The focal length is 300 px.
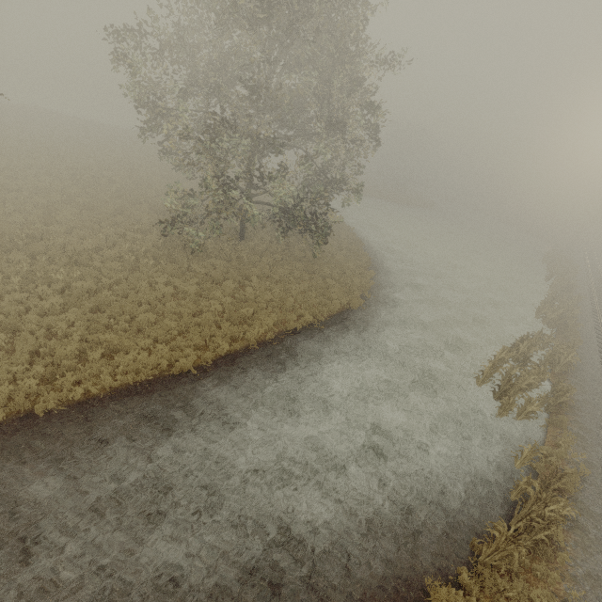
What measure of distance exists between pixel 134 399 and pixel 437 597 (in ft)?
32.5

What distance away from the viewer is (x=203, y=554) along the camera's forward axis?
7090mm

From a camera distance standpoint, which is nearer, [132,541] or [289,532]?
[132,541]

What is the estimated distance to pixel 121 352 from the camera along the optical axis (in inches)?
419

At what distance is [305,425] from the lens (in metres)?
10.8

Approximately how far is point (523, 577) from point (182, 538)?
9065 millimetres

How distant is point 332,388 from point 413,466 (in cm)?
396

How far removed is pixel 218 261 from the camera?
59.8 ft

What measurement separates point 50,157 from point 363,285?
27.7 metres

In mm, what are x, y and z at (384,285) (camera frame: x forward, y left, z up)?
(22375, -6188, 1154)

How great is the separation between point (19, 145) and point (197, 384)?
97.3ft

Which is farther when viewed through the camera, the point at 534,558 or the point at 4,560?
the point at 534,558

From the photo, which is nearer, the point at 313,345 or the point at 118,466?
the point at 118,466

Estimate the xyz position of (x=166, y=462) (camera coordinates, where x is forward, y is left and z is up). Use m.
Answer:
(8.54, 3.83, -4.58)

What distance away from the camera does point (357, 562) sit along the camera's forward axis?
7.70 m

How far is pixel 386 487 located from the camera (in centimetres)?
959

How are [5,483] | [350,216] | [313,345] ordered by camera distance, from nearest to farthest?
[5,483] → [313,345] → [350,216]

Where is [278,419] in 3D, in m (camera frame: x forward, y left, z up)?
(10.65, 0.78, -4.21)

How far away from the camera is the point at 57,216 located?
17.2 m

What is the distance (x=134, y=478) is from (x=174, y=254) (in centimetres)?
1249

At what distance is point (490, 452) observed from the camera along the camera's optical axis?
1185 centimetres

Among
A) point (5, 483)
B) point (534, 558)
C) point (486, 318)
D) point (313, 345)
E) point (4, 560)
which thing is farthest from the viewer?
point (486, 318)
